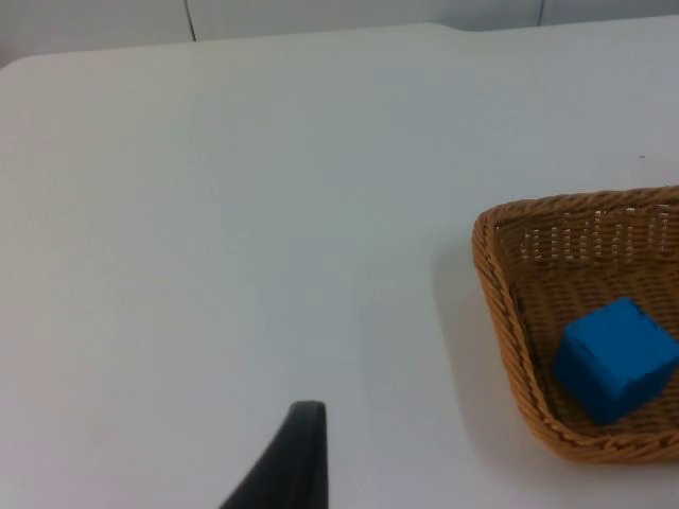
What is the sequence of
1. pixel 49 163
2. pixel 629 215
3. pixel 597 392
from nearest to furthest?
pixel 597 392 < pixel 629 215 < pixel 49 163

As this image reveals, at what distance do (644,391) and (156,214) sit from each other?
1.287ft

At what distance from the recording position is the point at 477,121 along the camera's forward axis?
2.056 ft

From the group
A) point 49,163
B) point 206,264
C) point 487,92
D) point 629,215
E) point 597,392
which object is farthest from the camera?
point 487,92

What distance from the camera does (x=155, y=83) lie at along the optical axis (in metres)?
0.679

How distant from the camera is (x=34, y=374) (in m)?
0.452

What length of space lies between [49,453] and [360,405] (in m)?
0.199

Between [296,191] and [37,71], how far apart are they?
1.131 feet

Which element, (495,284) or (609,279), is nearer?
(495,284)

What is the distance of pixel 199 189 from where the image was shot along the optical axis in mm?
572

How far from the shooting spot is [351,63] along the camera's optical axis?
2.289ft

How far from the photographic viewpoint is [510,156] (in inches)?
23.29

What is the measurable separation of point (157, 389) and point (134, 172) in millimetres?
232

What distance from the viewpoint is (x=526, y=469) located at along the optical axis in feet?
1.314

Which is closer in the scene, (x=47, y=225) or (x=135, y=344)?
(x=135, y=344)

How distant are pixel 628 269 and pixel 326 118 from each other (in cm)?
31.0

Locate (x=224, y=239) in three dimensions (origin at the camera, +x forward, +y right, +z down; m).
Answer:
(0.532, -0.097, -0.022)

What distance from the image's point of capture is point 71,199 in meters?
0.566

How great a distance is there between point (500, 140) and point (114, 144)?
361 mm

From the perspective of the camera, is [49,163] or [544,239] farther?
[49,163]

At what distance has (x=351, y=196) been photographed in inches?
22.12

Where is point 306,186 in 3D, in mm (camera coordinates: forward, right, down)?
(572, -33, -71)

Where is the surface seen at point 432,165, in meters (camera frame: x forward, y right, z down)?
(0.585, 0.080, -0.090)
